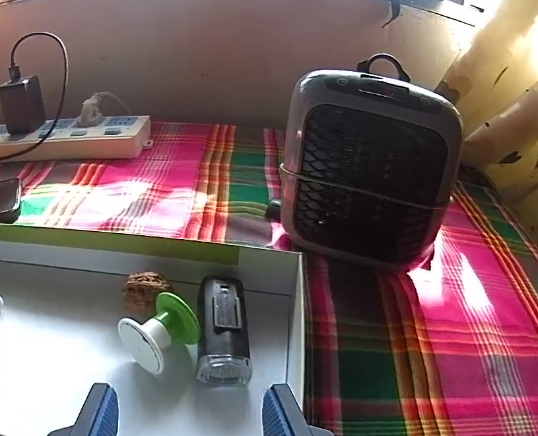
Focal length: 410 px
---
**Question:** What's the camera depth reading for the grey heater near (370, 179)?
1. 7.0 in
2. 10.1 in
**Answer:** 2

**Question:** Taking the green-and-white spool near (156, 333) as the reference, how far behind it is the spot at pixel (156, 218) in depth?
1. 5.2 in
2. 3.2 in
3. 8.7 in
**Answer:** 1

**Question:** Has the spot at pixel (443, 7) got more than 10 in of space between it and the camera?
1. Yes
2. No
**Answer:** 1

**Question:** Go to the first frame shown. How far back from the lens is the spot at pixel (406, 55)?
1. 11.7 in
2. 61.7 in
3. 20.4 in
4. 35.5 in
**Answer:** 3

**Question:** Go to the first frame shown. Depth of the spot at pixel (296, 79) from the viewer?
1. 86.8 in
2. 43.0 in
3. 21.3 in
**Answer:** 3

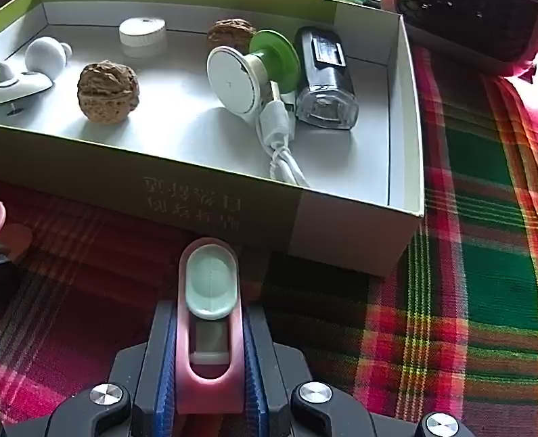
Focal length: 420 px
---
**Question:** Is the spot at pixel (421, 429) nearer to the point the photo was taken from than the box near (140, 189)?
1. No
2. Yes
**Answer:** 2

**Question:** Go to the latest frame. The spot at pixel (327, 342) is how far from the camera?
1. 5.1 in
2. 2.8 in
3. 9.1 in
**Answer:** 1

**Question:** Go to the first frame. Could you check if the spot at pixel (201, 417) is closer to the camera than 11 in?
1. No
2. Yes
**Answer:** 2

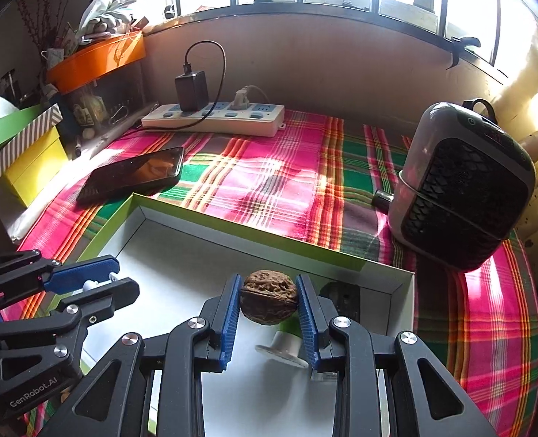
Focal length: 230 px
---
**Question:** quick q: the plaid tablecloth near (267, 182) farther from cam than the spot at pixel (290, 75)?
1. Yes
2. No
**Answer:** 2

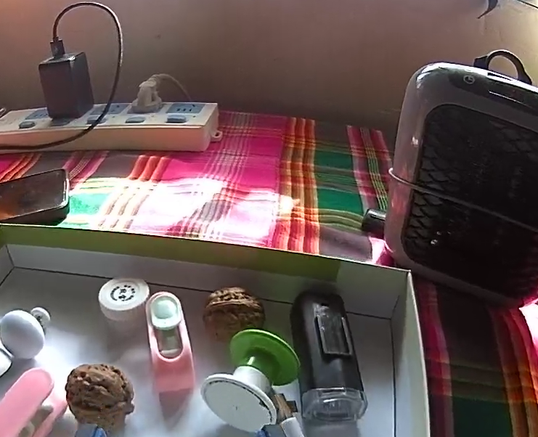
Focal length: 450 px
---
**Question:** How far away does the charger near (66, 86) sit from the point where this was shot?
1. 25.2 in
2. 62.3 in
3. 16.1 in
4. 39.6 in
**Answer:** 3

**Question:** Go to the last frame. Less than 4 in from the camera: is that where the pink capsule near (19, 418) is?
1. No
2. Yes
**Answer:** 1

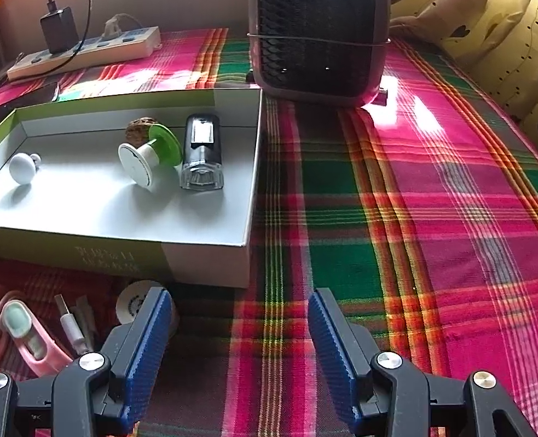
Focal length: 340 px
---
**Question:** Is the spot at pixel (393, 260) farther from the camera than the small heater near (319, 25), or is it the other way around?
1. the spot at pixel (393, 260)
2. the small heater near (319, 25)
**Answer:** 2

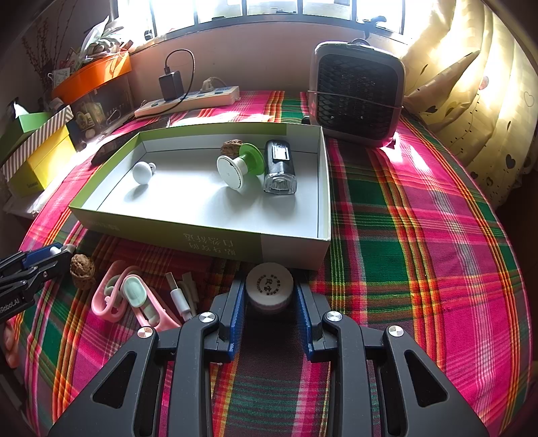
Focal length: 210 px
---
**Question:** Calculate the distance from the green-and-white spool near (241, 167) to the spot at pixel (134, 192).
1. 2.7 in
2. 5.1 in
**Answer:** 2

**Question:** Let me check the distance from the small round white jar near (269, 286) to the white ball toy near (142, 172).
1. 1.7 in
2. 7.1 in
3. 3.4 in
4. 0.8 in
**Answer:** 2

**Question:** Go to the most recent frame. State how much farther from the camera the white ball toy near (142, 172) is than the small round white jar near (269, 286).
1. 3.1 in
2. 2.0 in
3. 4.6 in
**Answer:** 1

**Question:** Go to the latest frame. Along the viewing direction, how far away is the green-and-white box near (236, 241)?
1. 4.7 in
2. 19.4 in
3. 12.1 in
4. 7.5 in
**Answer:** 1

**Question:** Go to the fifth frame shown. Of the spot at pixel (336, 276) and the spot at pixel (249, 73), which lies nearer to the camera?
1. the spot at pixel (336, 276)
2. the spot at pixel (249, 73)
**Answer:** 1

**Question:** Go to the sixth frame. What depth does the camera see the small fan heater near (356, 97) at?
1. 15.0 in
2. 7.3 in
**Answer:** 2

